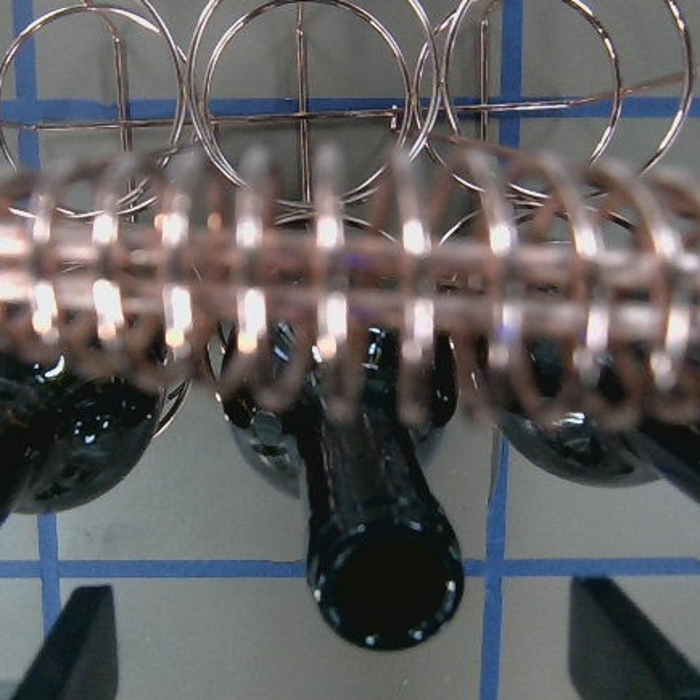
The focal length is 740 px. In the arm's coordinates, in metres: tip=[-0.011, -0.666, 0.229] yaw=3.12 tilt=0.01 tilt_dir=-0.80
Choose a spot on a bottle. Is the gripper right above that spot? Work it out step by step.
Bottle: pixel (82, 441)
Spot straight below the gripper: (310, 398)
Gap right in the picture ~ -0.067 m
Gap up in the picture ~ 0.025 m, after correcting for the viewing angle (in raw pixels, the point is below the landing spot)
Picture right, in the arm's axes = (cos(yaw), sin(yaw)) = (cos(3.12), sin(3.12)) = (-1.000, 0.022)
Picture up, in the arm's axes = (-sin(yaw), cos(yaw)) = (-0.022, -1.000)
Move = gap right * picture right + gap up * picture up = -0.067 * (-1.000, 0.022) + 0.025 * (-0.022, -1.000) = (0.066, -0.026) m
Goal = tip + move = (-0.011, -0.666) + (0.066, -0.026) = (0.055, -0.692) m
Distance to move = sqrt(0.066**2 + (-0.026)**2) = 0.071 m
Lined up (within 0.02 m)? 0.071 >= 0.02, so no
